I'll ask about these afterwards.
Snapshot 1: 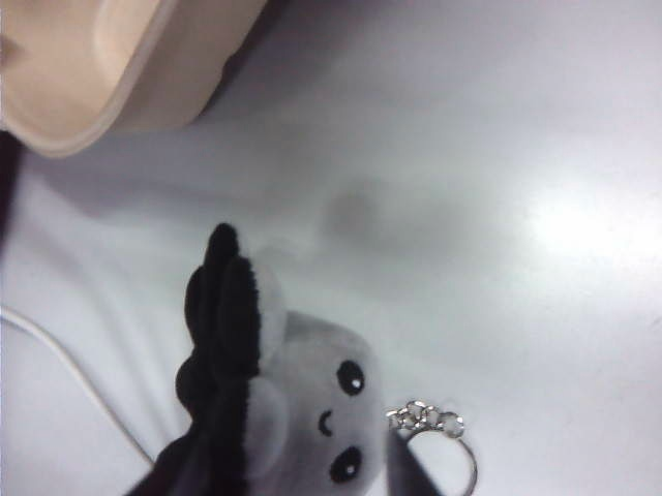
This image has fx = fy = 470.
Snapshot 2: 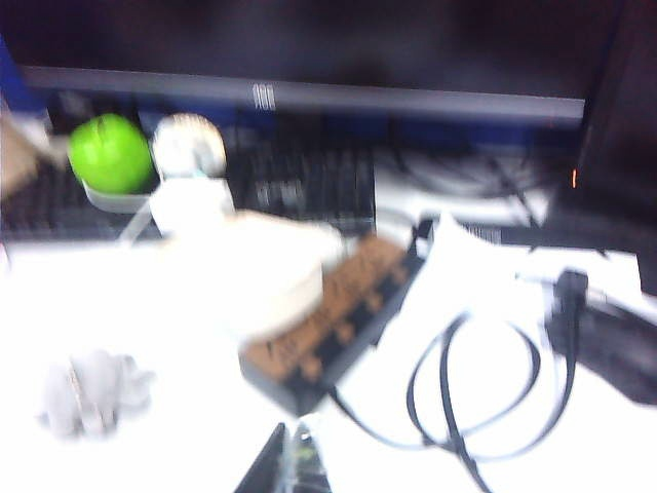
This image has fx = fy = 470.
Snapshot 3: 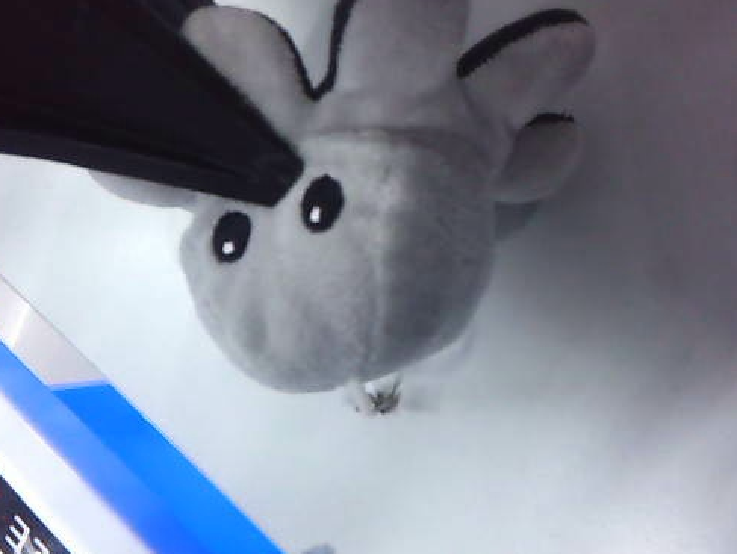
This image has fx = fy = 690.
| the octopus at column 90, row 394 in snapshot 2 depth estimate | 14 inches |
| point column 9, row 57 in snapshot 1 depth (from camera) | 7 inches |
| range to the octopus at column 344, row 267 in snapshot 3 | 4 inches |
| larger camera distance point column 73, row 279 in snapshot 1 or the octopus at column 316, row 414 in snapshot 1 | Point column 73, row 279 in snapshot 1 |
